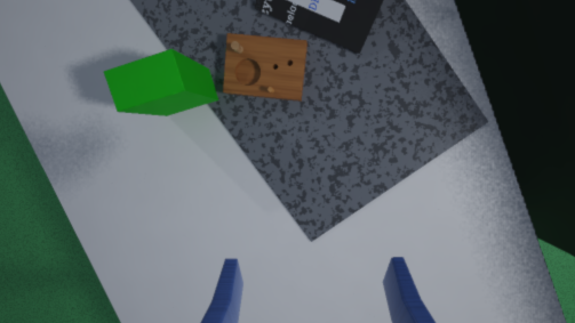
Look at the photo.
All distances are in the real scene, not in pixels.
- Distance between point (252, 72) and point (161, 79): 12.5 cm
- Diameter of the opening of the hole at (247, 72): 3.4 cm
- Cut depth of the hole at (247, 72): 1.0 cm
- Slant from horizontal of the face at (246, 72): 0 deg
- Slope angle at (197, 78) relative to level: 90 deg
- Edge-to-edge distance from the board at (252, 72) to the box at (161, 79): 1.4 cm
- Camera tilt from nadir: 9 deg
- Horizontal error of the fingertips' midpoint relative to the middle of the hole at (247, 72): 16.5 cm
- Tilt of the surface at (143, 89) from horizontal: 0 deg
